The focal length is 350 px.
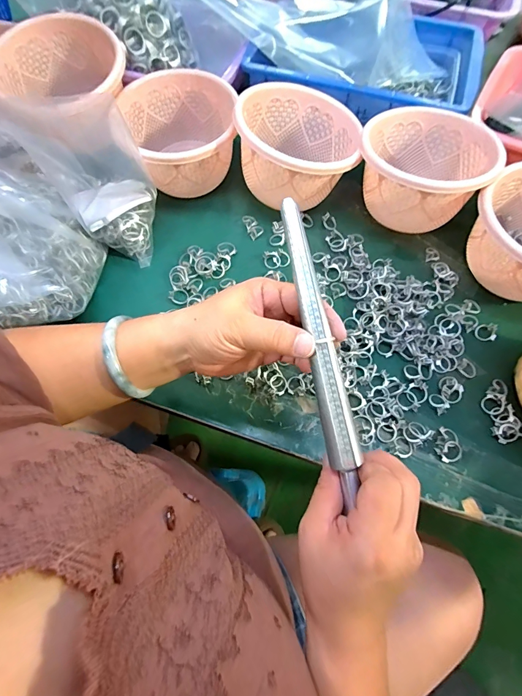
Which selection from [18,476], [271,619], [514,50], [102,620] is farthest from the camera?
[514,50]

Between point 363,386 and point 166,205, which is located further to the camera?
point 166,205

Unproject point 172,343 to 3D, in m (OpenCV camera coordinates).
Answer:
(-0.065, -0.003, 0.259)

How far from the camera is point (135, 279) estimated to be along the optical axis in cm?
41.3

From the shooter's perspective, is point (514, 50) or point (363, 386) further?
point (514, 50)

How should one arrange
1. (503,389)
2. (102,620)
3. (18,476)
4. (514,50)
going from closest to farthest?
(102,620) → (18,476) → (503,389) → (514,50)

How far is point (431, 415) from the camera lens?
347 millimetres

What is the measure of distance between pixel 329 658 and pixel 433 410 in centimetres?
22.5

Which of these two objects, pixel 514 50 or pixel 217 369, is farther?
pixel 514 50

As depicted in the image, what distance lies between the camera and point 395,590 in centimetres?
21.1

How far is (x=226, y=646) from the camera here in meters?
0.171

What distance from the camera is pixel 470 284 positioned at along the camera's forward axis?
1.361ft

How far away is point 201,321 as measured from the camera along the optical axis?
24.9cm

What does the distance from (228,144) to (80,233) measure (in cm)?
19.7

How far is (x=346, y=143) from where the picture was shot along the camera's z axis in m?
0.437

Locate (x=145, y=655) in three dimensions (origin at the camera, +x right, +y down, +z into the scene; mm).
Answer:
(-49, 132, 151)

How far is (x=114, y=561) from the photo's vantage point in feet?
0.510

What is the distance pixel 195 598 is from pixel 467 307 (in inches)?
14.88

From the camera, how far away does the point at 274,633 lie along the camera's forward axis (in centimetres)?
19.9

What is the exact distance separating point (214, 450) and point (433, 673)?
2.410ft

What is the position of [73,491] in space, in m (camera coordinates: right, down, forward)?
(-0.089, 0.068, 0.168)

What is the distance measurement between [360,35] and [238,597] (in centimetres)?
65.5

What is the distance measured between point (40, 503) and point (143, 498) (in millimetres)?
54
